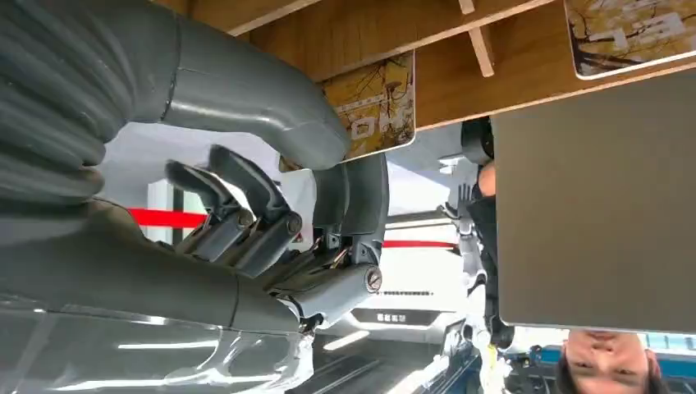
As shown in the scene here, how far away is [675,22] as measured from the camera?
8.4 cm

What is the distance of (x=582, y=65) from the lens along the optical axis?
0.297 ft

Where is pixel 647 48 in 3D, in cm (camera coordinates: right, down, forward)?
(7.2, -3.6, 8.4)

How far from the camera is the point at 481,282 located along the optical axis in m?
1.796

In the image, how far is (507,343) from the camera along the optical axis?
1.755 metres

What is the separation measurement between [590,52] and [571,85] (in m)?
0.033

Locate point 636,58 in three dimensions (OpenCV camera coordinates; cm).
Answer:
(6.9, -3.4, 8.4)

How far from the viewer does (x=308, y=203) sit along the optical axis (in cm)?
142.0

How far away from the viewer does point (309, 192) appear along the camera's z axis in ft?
4.668

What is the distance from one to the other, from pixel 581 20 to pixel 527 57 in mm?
33

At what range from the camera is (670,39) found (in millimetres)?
83

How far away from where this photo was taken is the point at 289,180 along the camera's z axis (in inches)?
59.27

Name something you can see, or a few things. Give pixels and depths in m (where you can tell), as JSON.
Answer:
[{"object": "rack", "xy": [509, 74], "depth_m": 0.133}, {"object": "yellow printed card", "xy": [378, 98]}]
